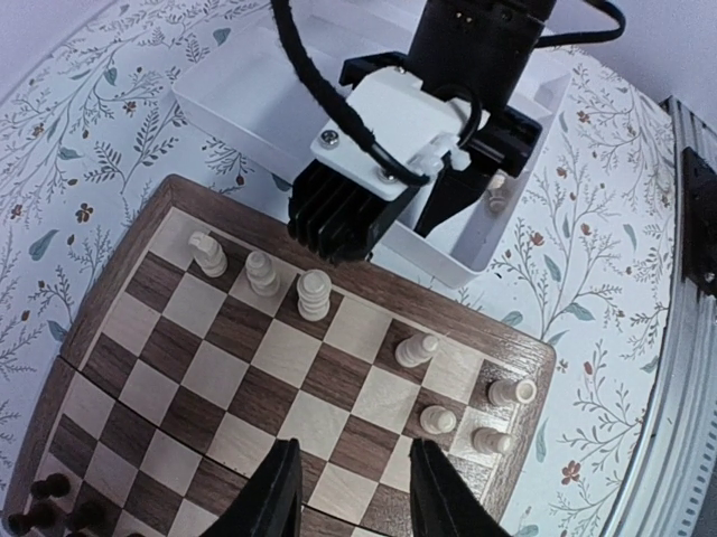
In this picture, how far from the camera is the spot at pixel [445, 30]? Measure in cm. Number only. 14.4
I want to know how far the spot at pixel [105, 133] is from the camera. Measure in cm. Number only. 26.9
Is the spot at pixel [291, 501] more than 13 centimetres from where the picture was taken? No.
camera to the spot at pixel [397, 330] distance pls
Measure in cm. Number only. 21.6
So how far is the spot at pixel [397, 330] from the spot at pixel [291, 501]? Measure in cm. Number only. 13.9
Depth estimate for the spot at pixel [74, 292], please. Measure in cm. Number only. 22.3
